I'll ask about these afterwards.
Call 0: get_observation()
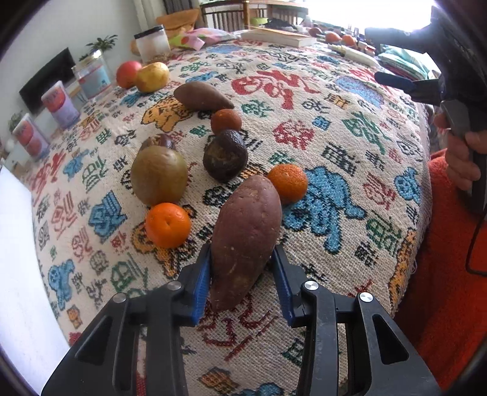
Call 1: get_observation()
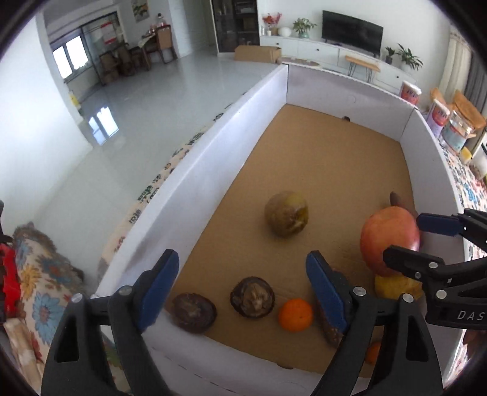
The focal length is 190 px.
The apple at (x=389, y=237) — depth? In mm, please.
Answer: around 114 mm
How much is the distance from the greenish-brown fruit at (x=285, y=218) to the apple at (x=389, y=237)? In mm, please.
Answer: around 101 mm
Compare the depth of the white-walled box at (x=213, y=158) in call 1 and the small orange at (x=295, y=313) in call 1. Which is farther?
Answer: the white-walled box
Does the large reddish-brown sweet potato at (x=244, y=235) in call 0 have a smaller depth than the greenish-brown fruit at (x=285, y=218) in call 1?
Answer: yes
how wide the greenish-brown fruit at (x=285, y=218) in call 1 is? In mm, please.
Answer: around 47 mm
